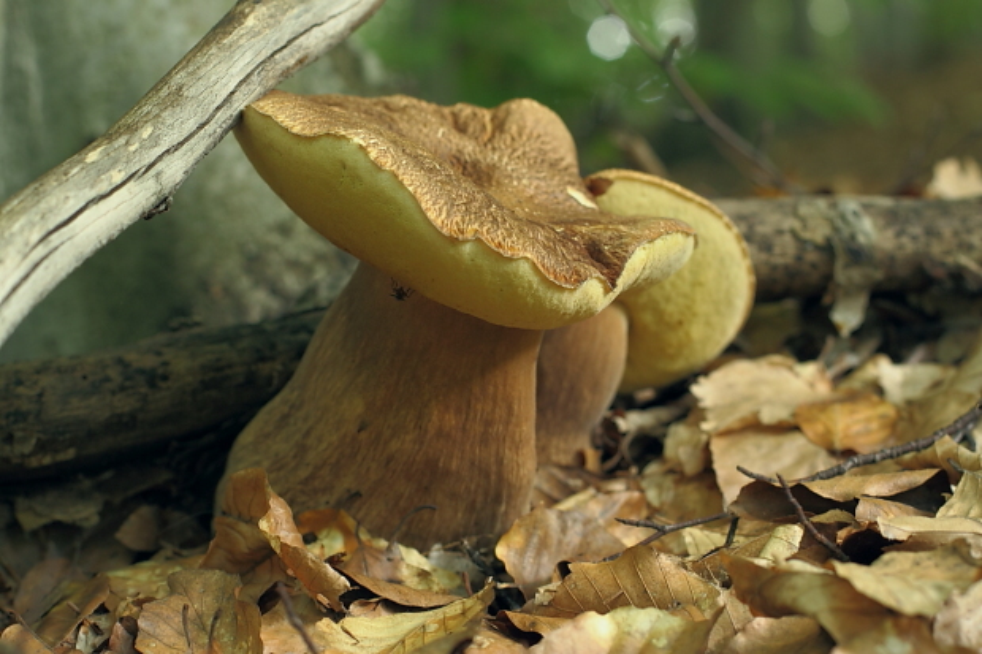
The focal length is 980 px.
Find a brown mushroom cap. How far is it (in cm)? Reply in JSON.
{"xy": [458, 203], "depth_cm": 28.9}
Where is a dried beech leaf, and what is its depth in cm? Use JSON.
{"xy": [631, 586], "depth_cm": 29.8}
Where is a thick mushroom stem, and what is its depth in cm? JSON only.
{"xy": [403, 418], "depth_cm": 34.9}
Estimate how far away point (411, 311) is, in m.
0.342
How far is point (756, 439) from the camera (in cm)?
40.3
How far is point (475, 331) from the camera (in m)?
0.337
